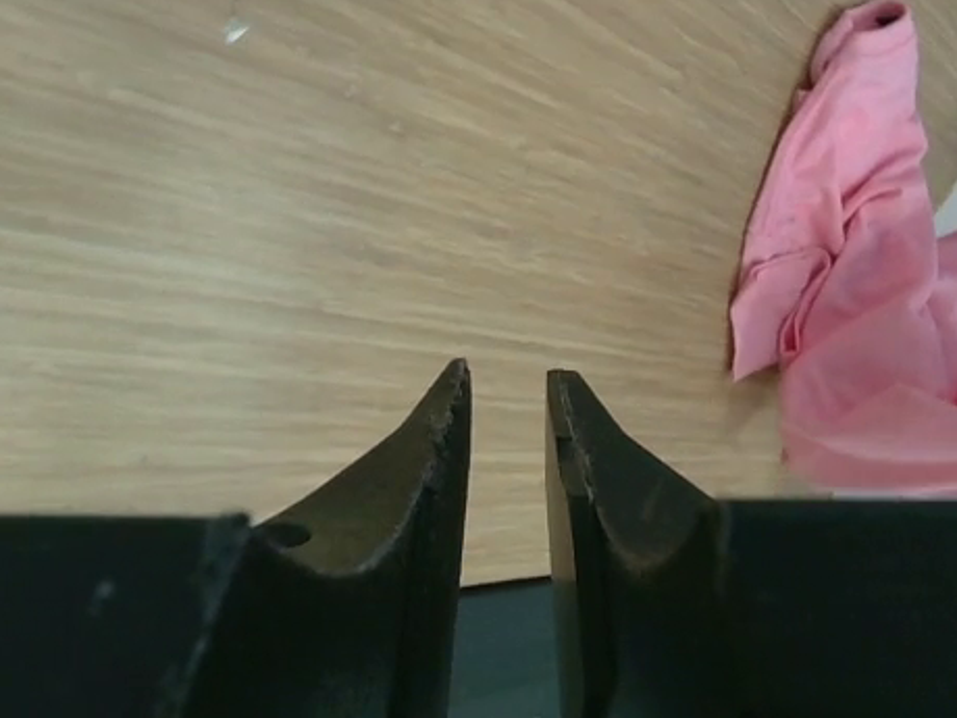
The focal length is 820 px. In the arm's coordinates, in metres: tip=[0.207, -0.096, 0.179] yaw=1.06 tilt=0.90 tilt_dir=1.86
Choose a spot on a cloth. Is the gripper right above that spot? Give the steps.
Cloth: pixel (876, 313)
Spot straight below the gripper: (175, 222)
Offset right in the picture: about 0.386 m
Offset up in the picture: about -0.102 m
Picture right, in the arm's axes = (cos(yaw), sin(yaw)) = (cos(1.06), sin(1.06)) = (0.489, 0.872)
Picture up, in the arm's axes = (-sin(yaw), cos(yaw)) = (-0.872, 0.489)
Move = offset right * picture right + offset up * picture up = 0.386 * (0.489, 0.872) + (-0.102) * (-0.872, 0.489) = (0.278, 0.287) m
Goal = tip + move = (0.207, -0.096) + (0.278, 0.287) = (0.485, 0.191) m
Distance to move = sqrt(0.278^2 + 0.287^2) = 0.400 m
Lined up (within 0.02 m)? 0.400 >= 0.02, so no
